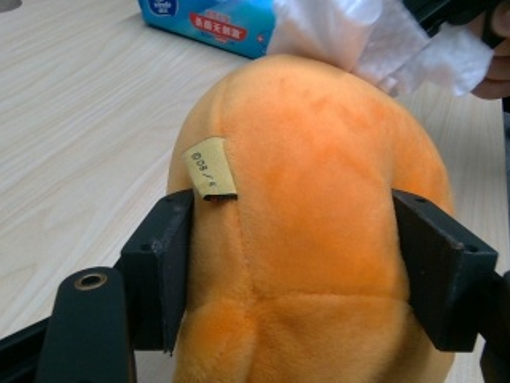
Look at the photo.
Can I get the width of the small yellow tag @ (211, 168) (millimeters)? 10 millimeters
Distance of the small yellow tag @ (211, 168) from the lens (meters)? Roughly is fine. 0.09 meters
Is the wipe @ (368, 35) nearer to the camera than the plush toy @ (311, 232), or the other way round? The plush toy
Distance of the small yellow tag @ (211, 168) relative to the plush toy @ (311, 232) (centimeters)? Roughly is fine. 3 centimeters
